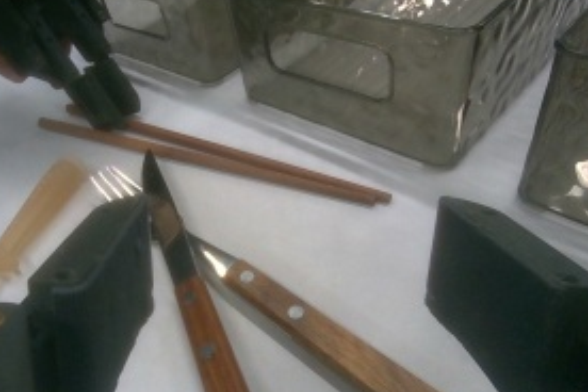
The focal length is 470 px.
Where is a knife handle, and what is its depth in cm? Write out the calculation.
Location: (235, 390)
Edge pixels: (201, 373), (235, 361)
Span in the image = sqrt((235 - 201)^2 + (373 - 361)^2) = 36 px
True span: about 1.3 cm
Distance = focal length * true span / span in the image = 470 * 1.3 / 36 = 17.0 cm
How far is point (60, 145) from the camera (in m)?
0.318
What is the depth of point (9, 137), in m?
0.338
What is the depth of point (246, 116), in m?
0.306
